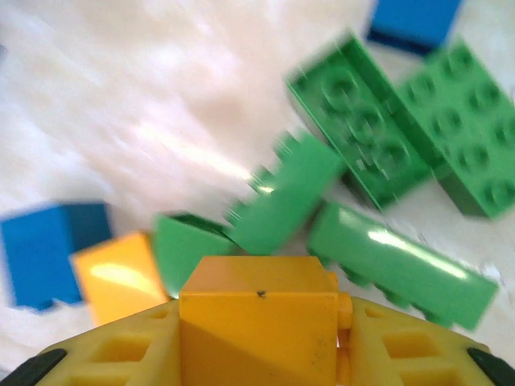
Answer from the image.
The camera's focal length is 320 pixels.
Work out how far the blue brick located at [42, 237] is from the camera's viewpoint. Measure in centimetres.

Depth: 12.8 cm.

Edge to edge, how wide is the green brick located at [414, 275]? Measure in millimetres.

24 mm wide.

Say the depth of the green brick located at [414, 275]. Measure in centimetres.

The depth is 11.4 cm.

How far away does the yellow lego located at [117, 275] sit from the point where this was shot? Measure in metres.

About 0.122 m from the camera.

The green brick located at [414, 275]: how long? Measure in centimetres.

6.6 cm.

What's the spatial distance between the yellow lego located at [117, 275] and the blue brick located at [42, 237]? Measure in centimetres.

Close to 3.7 cm.

